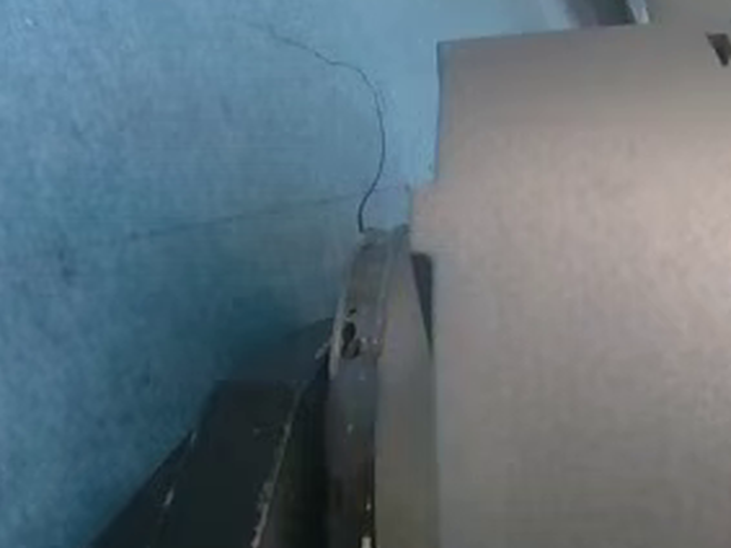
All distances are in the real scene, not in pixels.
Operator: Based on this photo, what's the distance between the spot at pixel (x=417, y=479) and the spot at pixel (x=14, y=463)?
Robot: 3 centimeters.
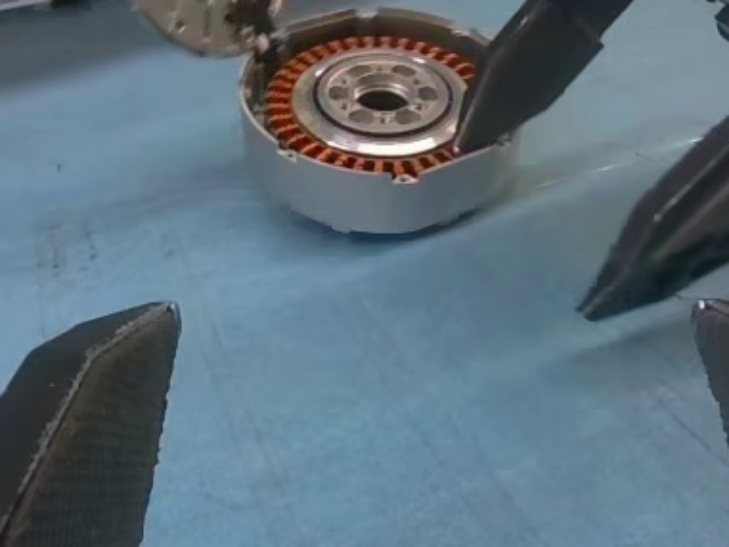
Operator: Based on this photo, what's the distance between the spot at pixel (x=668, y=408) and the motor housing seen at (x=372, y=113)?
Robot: 13 centimeters.
